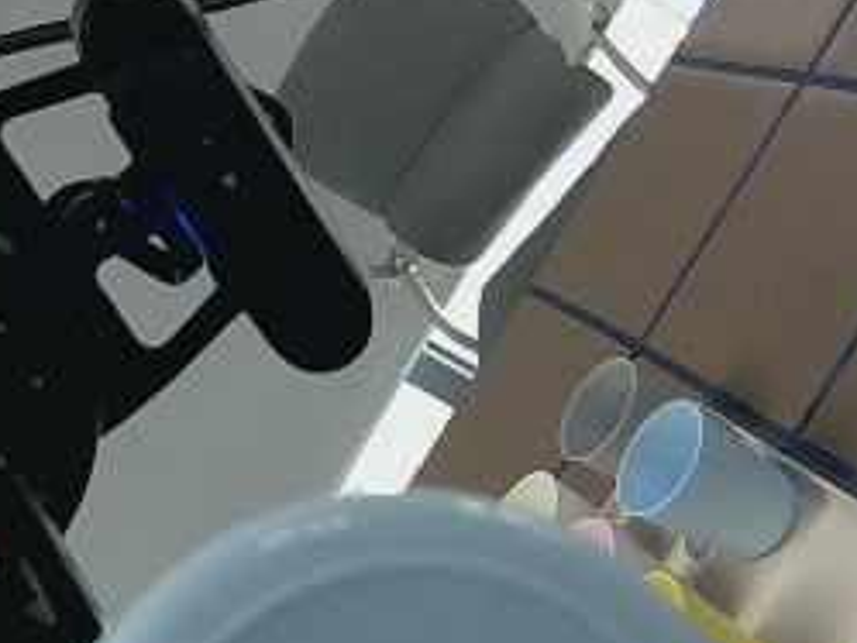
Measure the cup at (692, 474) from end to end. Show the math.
Actual size ≈ 10.1 cm
Endpoints: (632, 444), (789, 522)
Size in the image = sqrt((789 - 632)^2 + (522 - 444)^2) = 175 px
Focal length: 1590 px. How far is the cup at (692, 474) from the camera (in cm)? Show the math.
Distance from the camera = focal length * actual size / size in the image = 1590 * 10.1 / 175 = 91.8 cm
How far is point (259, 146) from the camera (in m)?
0.30
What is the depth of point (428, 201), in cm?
248.3
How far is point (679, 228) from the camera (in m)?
1.27
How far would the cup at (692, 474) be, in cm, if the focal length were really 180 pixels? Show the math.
Distance from the camera = focal length * actual size / size in the image = 180 * 10.1 / 175 = 10.4 cm
